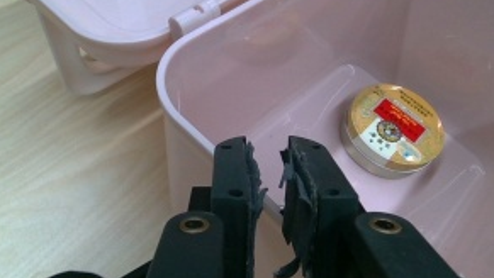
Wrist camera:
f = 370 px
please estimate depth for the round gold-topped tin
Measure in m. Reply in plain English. Approximately 0.259 m.
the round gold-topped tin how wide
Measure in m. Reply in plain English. Something like 0.067 m.
